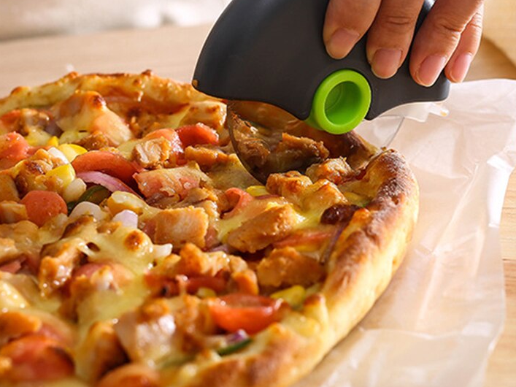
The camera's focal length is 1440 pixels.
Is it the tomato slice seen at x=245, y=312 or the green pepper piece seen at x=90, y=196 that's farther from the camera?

green pepper piece

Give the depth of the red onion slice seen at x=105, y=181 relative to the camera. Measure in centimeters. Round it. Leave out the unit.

53

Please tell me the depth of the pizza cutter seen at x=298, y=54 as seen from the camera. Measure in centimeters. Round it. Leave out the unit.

52

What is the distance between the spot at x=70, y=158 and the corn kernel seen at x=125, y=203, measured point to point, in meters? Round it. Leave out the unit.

0.05

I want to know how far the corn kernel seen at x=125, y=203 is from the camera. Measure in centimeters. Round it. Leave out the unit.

51

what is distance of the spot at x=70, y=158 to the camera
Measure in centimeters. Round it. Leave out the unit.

55

